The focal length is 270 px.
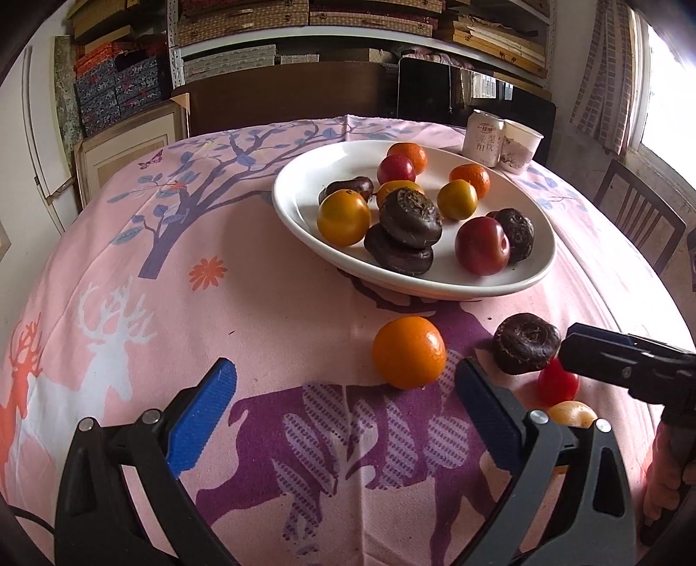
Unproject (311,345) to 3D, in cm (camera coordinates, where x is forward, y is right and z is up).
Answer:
(14.7, -1.9, -3.3)

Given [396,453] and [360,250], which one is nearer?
[396,453]

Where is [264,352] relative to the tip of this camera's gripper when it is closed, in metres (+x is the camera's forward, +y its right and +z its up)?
(0.012, -0.045, -0.002)

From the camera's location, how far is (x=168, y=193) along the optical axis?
0.28m

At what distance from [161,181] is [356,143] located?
28.7cm

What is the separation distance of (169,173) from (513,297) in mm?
468

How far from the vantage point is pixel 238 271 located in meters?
0.18

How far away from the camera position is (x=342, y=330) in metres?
0.15

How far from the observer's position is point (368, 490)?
9.5cm

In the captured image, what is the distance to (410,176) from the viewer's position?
0.24 metres

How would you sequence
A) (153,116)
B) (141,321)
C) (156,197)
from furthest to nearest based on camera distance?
(153,116)
(156,197)
(141,321)

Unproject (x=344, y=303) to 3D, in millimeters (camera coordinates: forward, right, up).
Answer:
(168, 0, -10)

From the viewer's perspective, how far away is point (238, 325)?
154mm

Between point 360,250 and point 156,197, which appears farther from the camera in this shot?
point 156,197

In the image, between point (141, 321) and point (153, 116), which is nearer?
point (141, 321)

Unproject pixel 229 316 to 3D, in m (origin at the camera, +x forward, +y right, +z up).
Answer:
(0.158, -0.073, -0.019)

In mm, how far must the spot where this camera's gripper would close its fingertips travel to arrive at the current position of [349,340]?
21

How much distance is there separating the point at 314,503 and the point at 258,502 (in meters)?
0.03

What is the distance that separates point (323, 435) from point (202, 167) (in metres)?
0.38

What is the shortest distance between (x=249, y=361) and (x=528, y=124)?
1569 millimetres

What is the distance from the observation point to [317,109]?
0.92 m

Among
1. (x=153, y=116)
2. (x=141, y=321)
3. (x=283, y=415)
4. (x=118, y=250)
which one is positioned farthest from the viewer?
(x=153, y=116)

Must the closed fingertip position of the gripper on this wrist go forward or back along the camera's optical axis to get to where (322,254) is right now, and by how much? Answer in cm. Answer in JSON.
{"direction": "forward", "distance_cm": 1.9}

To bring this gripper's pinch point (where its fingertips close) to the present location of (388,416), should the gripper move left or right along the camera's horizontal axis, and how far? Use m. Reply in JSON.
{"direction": "right", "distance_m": 0.022}

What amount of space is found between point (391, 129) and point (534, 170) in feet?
0.94

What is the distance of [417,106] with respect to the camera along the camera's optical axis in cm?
90.0

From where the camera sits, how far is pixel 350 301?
16.9 centimetres
